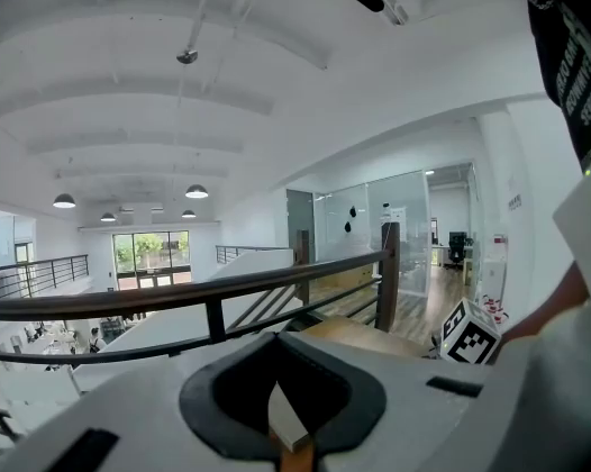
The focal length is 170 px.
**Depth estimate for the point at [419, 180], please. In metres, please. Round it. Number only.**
3.0

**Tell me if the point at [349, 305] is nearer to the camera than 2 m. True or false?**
false

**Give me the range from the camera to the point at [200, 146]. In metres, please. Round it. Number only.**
3.6

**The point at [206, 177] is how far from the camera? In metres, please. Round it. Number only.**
4.8

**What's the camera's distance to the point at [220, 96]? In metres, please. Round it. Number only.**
2.5

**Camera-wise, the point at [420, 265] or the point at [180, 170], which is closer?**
point at [420, 265]

